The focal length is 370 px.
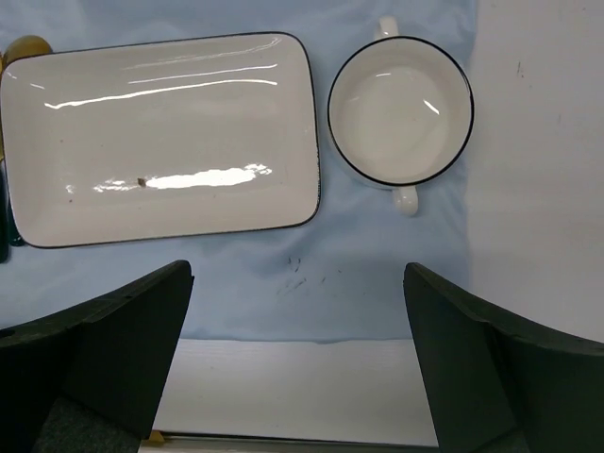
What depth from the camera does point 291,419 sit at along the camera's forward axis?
0.330 meters

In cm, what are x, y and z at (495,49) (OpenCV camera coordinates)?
(15.8, -14.8, 31.2)

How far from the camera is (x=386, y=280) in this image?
31.7 centimetres

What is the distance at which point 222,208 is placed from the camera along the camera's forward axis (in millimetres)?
303

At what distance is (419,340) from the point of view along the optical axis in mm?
129

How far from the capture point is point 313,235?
1.039ft

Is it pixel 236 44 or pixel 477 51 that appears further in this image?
pixel 477 51

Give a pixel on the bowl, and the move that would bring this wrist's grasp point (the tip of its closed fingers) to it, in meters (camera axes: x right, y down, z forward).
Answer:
(400, 109), offset (0.079, -0.111, 0.149)

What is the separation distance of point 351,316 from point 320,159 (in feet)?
0.446

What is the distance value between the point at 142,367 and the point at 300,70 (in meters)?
0.247

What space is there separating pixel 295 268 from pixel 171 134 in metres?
0.153

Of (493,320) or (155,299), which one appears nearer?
(493,320)

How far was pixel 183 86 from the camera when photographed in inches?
11.83

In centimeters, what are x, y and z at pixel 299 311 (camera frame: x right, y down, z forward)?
(-0.9, 7.6, 32.0)

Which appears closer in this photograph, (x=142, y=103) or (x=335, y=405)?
(x=142, y=103)

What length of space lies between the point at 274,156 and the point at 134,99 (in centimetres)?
12.6

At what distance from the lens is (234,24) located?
0.308 meters

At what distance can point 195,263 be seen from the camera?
319 mm
